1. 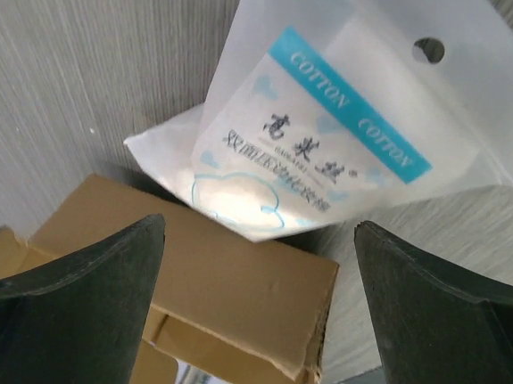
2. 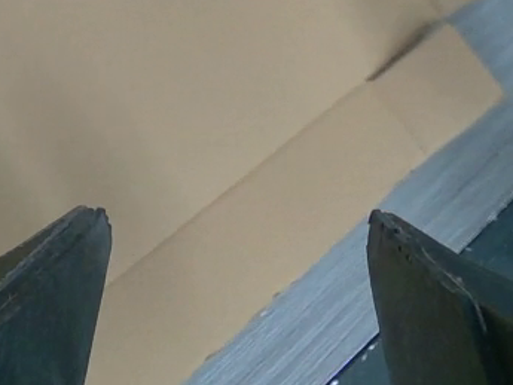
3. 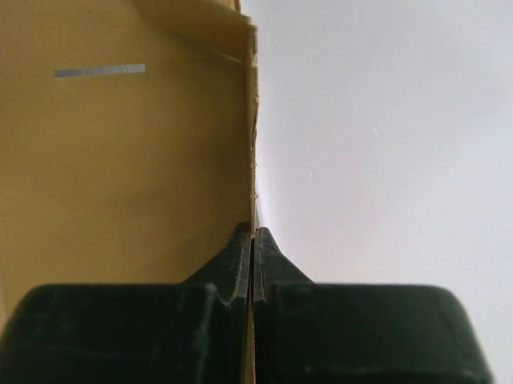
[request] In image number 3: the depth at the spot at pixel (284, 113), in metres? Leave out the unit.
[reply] 0.53
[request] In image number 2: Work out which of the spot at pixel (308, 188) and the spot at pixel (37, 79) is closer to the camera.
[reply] spot at pixel (37, 79)
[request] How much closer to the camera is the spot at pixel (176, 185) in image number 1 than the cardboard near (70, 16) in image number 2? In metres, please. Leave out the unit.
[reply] 0.10
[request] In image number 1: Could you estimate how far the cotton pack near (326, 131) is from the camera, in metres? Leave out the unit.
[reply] 0.11
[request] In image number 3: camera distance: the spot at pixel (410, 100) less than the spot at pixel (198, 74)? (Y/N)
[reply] N
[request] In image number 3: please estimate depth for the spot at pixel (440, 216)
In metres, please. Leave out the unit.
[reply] 0.48
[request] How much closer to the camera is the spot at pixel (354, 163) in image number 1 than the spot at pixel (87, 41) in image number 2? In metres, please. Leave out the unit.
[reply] 0.16
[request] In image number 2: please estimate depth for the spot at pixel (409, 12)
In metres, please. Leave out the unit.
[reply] 0.35
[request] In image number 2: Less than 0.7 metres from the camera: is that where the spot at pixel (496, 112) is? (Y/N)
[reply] Y
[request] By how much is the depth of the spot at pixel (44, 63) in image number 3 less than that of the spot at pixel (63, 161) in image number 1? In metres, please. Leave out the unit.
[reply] 0.13
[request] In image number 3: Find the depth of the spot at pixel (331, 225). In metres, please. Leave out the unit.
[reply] 0.58
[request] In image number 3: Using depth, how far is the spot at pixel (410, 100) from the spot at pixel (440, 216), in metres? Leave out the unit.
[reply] 0.19
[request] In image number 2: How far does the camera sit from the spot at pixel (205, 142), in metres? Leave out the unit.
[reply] 0.30
